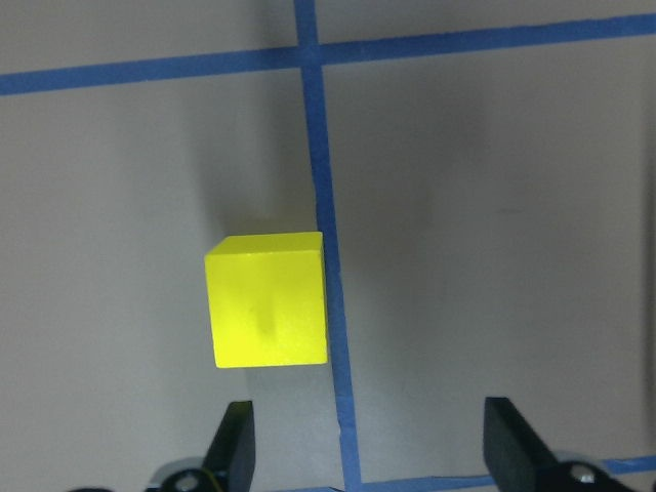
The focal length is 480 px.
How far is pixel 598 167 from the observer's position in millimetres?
245

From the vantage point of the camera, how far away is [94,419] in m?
0.266

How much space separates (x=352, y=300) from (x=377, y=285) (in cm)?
1.6

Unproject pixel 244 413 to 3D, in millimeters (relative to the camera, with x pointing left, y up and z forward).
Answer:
(26, -49, 141)

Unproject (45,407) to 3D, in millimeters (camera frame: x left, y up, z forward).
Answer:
(159, -89, 264)

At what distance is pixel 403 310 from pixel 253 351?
3.51 inches

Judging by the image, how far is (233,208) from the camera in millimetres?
246

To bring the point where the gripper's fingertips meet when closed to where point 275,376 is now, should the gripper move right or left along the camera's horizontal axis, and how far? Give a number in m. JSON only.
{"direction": "left", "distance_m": 0.043}

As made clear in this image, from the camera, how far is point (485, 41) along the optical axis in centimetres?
23.2

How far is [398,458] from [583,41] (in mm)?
243

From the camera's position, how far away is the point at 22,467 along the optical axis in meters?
0.271

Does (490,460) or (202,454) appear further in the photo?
(202,454)

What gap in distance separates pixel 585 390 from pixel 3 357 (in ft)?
1.062

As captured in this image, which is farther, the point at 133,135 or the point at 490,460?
the point at 133,135

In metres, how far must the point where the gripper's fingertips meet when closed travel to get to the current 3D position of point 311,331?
0.055

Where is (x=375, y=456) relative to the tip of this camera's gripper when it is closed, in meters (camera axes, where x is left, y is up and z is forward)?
(-0.013, -0.063, 0.113)

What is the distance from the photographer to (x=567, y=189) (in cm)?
24.7

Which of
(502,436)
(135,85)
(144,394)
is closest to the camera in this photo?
(502,436)

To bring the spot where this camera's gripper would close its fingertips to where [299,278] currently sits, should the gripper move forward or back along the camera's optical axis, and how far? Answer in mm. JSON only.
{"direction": "forward", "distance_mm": 42}

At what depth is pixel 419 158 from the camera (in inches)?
9.55

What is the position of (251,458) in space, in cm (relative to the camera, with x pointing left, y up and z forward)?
(2.5, -6.6, 14.9)

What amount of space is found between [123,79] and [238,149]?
0.064 m

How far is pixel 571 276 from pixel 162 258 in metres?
0.218

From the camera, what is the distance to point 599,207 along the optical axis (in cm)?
24.9

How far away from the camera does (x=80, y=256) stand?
0.817ft

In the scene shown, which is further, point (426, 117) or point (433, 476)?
point (433, 476)

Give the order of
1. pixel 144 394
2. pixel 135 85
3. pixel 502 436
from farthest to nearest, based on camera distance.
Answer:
pixel 144 394
pixel 135 85
pixel 502 436
